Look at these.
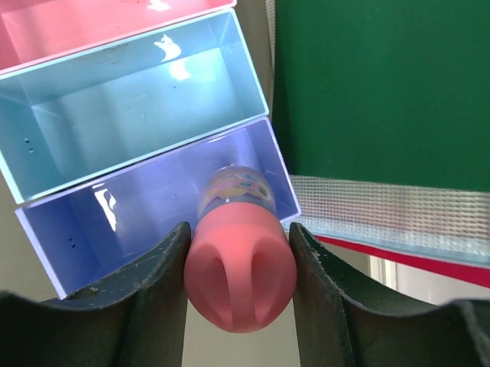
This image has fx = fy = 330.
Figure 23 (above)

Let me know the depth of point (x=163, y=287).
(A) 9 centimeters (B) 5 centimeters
(A) 9 centimeters
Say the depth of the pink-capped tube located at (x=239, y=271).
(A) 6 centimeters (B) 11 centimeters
(B) 11 centimeters
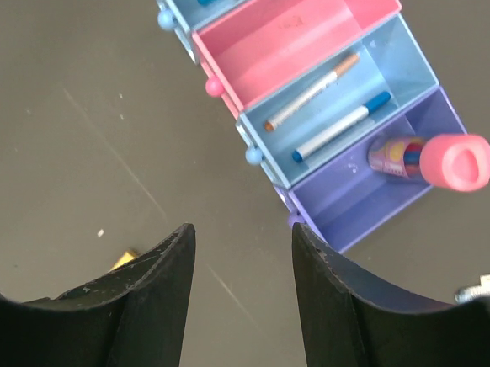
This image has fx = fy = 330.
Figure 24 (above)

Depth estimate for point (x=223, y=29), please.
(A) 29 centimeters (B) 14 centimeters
(A) 29 centimeters
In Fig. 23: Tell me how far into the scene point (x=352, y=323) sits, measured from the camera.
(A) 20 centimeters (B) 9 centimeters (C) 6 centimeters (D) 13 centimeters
(C) 6 centimeters
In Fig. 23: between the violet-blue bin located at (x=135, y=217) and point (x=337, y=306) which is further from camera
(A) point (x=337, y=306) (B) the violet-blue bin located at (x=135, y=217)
(B) the violet-blue bin located at (x=135, y=217)
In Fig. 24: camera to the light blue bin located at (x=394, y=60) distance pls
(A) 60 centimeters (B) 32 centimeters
(B) 32 centimeters
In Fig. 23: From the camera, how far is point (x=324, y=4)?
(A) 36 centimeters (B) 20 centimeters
(B) 20 centimeters
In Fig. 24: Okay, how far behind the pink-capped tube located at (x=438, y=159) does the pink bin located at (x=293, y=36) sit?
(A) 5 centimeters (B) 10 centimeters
(B) 10 centimeters
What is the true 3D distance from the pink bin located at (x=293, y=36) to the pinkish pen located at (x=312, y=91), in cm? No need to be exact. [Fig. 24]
6 centimeters
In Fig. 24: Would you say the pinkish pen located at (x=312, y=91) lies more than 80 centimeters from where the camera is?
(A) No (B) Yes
(A) No
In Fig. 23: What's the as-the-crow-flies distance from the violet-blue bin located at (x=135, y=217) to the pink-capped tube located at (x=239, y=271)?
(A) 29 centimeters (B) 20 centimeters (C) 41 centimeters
(B) 20 centimeters
